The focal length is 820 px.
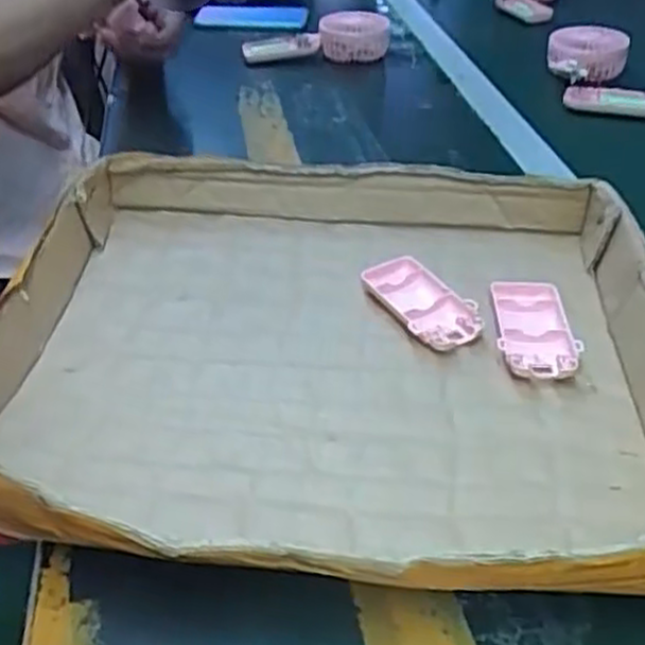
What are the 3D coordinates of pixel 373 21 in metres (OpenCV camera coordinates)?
(0.067, -0.394, 1.067)

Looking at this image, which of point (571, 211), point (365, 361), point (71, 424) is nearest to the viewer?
point (71, 424)

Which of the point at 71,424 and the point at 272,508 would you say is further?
the point at 71,424

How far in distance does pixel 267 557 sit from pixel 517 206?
16.04 inches

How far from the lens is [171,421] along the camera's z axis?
0.500 metres

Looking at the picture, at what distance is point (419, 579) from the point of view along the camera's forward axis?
1.206 feet

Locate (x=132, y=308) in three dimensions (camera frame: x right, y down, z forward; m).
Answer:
(-0.141, -0.011, 0.606)

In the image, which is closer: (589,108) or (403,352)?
(403,352)

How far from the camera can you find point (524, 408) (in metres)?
0.516

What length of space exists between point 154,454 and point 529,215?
36.8 centimetres

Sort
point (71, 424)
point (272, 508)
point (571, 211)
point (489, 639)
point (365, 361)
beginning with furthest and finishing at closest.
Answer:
1. point (571, 211)
2. point (365, 361)
3. point (71, 424)
4. point (272, 508)
5. point (489, 639)

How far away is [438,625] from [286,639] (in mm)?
72

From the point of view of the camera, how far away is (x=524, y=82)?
3.484ft

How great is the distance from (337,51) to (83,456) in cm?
76.9

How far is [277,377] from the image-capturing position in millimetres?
543

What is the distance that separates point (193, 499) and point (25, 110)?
27.21 inches

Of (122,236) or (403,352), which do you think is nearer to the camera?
(403,352)

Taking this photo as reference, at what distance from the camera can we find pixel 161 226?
0.683 metres

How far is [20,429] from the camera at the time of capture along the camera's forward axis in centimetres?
49.4

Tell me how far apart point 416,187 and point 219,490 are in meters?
0.329

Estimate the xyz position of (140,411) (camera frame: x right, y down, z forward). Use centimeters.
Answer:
(-11.3, 5.5, 50.8)

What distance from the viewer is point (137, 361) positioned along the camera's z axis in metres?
0.555

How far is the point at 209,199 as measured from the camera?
0.683m
